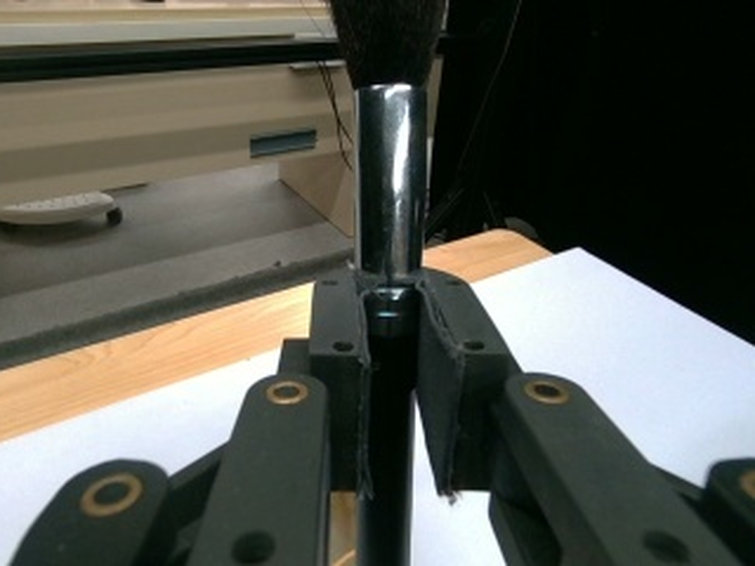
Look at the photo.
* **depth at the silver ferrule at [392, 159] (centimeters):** 8.0
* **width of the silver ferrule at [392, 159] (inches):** 0.4
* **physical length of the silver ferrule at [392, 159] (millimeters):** 31
